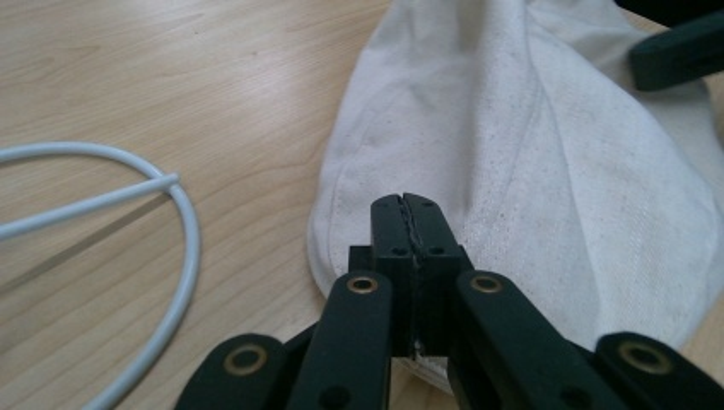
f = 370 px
Input: Depth comparison between the surface at (86, 36) and the surface at (366, 303): which is farther?
Output: The surface at (86, 36)
Input: Depth comparison between the surface at (530, 333) and the surface at (24, 322): which is farther?
Output: The surface at (24, 322)
Input: Depth comparison between the surface at (38, 243) and the surface at (415, 207): which is farther?
Output: The surface at (38, 243)
Input: What's the straight distance from the surface at (86, 36) over to the surface at (24, 322)? No need to be exact.
Output: Approx. 19 centimetres
Input: How far back from the lens is the surface at (398, 345)? No need to be exact.
Output: Approx. 8 centimetres
Input: Distance from the surface at (530, 333) to the surface at (415, 207)? No need to be exact.
Output: Approx. 5 centimetres
Input: Estimate how far the surface at (38, 243) lies from the surface at (398, 345) in the physical scene. No need to be exact.
Output: Approx. 16 centimetres
